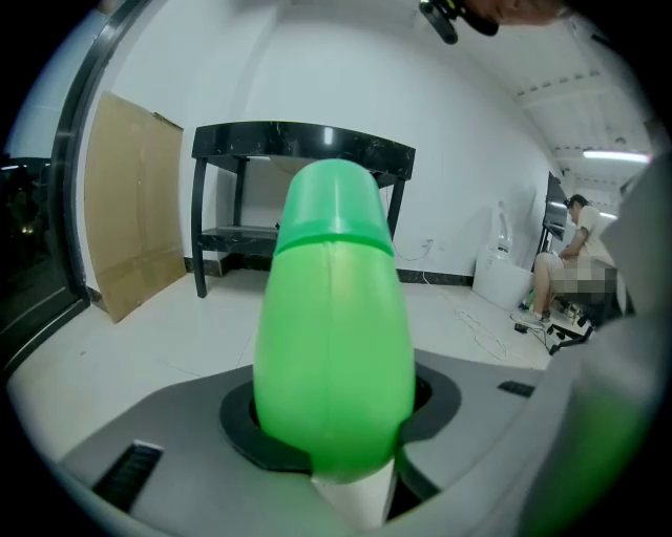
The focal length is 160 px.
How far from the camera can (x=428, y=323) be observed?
2.657 feet

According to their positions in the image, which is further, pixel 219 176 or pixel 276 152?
pixel 219 176

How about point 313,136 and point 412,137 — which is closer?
point 313,136

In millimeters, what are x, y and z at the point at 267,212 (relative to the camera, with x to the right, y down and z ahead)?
(-494, -378, 1036)

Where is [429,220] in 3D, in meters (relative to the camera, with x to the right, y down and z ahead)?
(0.787, -0.383, 1.206)

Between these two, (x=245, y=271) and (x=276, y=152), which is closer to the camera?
(x=276, y=152)

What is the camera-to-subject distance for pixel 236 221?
999 mm

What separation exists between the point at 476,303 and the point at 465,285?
46.8 centimetres

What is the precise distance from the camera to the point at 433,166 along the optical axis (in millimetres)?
1044

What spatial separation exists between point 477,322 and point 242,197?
1856 mm

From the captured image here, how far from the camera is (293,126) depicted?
1.615ft

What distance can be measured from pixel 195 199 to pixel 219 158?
29.0cm

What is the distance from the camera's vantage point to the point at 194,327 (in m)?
0.503

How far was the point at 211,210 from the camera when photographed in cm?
79.9

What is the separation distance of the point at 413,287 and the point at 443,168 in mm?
1064

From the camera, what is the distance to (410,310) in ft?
3.042

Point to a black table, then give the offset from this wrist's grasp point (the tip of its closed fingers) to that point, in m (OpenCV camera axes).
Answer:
[305, 142], offset (-0.134, -0.539, 0.412)

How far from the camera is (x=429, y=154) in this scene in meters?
1.008
